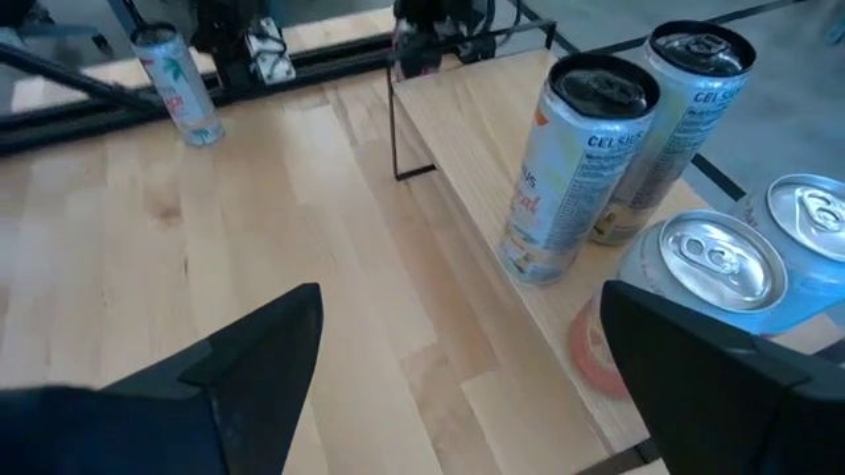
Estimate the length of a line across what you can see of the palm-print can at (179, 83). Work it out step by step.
Real size ~ 5.6 cm
Opposite edges: (160, 94), (199, 72)
Apparent size = sqrt((199 - 160)**2 + (94 - 72)**2) = 45 px
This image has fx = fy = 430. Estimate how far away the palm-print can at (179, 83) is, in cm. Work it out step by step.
Distance from the camera = focal length * real size / apparent size = 430 * 5.6 / 45 = 53.5 cm
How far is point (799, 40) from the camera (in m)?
2.220
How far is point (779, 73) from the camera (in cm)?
204.3
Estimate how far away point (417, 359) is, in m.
0.438
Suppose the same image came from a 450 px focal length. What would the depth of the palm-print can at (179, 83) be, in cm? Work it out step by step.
Distance from the camera = focal length * real size / apparent size = 450 * 5.6 / 45 = 56.0 cm
